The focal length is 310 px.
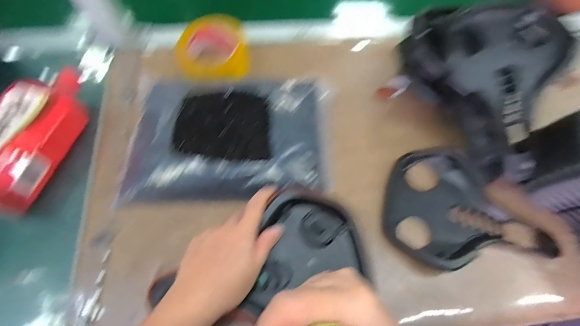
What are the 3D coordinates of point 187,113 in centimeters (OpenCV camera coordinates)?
(-15.0, -7.2, 45.3)

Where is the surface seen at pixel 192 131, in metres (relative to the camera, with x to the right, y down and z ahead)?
(-0.139, -0.044, 0.445)

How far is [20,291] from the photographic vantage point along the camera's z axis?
0.37 meters

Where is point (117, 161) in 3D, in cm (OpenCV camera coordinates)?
(-25.0, -0.3, 44.9)

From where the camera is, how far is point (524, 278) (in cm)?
42.1

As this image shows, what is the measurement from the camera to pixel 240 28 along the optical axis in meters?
0.57

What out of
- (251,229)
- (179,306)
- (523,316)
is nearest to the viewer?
(179,306)

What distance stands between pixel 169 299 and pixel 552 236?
19.73 inches

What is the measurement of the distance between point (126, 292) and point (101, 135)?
23.3 cm

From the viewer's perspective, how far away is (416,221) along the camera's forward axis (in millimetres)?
444

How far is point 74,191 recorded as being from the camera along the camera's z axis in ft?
1.41

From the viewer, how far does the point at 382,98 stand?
0.53 meters

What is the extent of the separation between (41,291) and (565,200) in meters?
0.67

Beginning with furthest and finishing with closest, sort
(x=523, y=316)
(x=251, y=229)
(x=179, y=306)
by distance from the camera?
(x=523, y=316), (x=251, y=229), (x=179, y=306)

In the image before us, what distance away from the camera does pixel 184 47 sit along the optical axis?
0.52 metres

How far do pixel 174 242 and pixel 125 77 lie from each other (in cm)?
30.0

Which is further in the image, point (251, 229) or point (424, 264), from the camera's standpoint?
point (424, 264)

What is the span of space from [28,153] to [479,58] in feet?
1.98

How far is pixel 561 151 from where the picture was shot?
0.38 meters

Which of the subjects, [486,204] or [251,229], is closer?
[251,229]

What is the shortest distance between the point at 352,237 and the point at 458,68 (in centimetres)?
27.6

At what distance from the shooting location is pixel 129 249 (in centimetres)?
40.3
